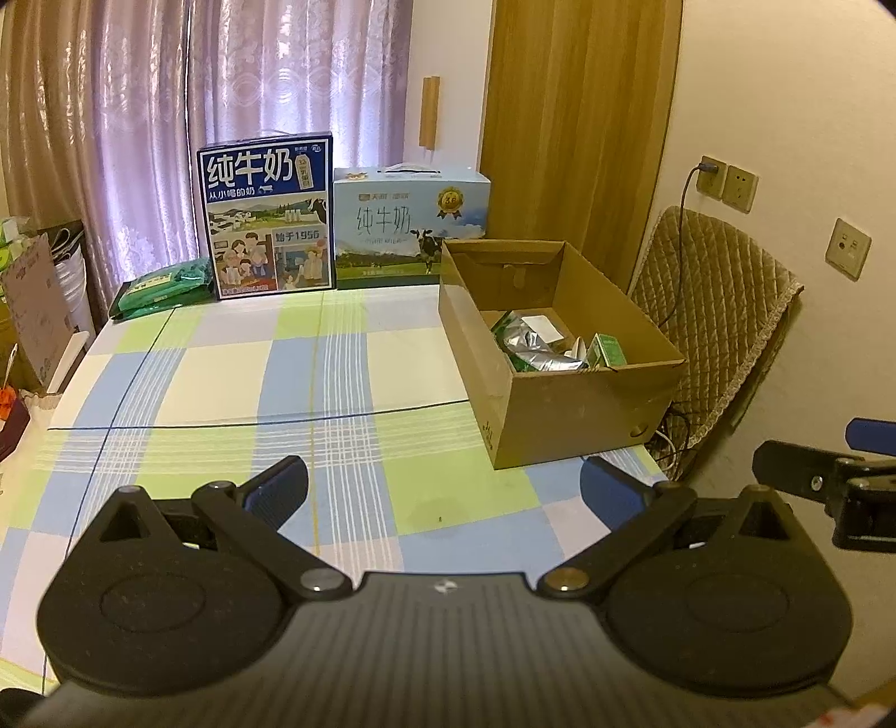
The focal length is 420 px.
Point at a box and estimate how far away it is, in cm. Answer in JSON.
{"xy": [393, 215], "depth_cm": 66.8}
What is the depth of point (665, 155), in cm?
86.6
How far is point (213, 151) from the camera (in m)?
0.52
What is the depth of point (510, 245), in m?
0.63
